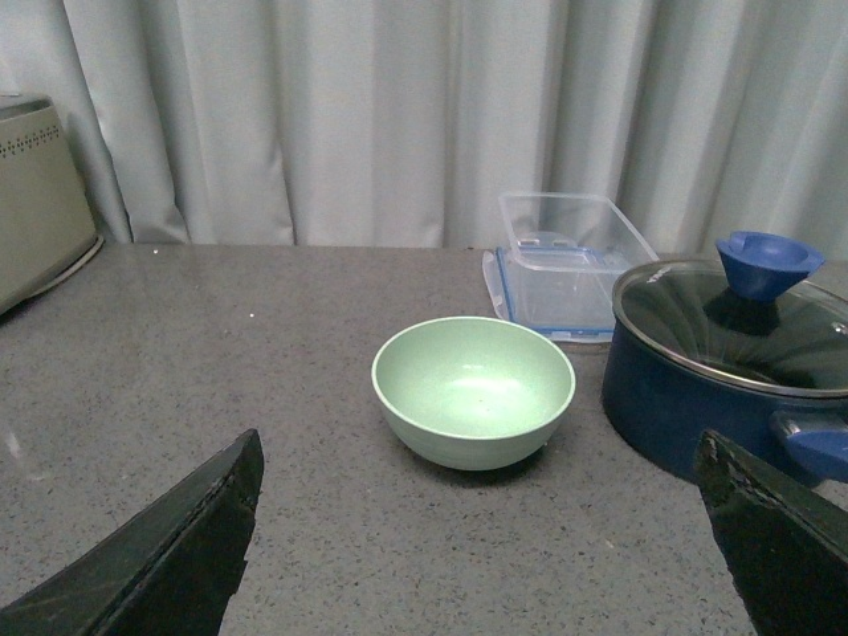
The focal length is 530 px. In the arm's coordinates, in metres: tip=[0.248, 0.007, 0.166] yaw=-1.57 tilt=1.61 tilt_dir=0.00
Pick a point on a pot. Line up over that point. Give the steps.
Pot: at (688, 384)
Where the gripper would land: below the picture
Gap right in the picture ≈ 0.150 m
Gap up in the picture ≈ 0.188 m
Picture right, in the arm's axes = (cos(yaw), sin(yaw)) = (cos(-1.57), sin(-1.57)) = (0.001, -1.000)
Picture up, in the arm's axes = (-sin(yaw), cos(yaw)) = (1.000, 0.001)
Move = gap right · picture right + gap up · picture up = 0.150 · (0.001, -1.000) + 0.188 · (1.000, 0.001) = (0.188, -0.150) m
New position = tip + move = (0.248, 0.007) + (0.188, -0.150) = (0.436, -0.143) m
Distance to move = √(0.188² + (-0.150)²) = 0.241 m
Lined up before the move (within 0.02 m)? 0.241 ≥ 0.02, so no
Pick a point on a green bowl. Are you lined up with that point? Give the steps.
Green bowl: at (473, 384)
Where the gripper would land: below the picture
Gap right in the picture ≈ 0.028 m
Gap up in the picture ≈ 0.272 m
Picture right, in the arm's axes = (cos(yaw), sin(yaw)) = (cos(-1.57), sin(-1.57)) = (0.001, -1.000)
Picture up, in the arm's axes = (-sin(yaw), cos(yaw)) = (1.000, 0.001)
Move = gap right · picture right + gap up · picture up = 0.028 · (0.001, -1.000) + 0.272 · (1.000, 0.001) = (0.272, -0.028) m
New position = tip + move = (0.248, 0.007) + (0.272, -0.028) = (0.520, -0.021) m
Distance to move = √(0.272² + (-0.028)²) = 0.273 m
Lined up (within 0.02 m)? 0.273 ≥ 0.02, so no
